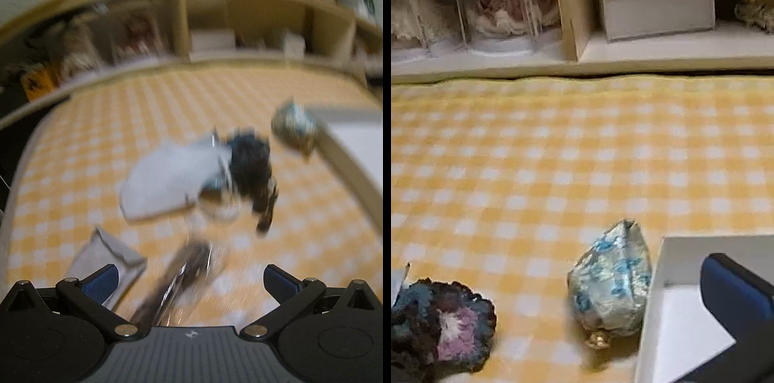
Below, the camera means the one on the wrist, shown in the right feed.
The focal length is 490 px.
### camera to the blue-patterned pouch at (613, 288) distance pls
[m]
The depth is 0.314 m.

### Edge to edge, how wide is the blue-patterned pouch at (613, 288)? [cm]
Probably around 6.2 cm.

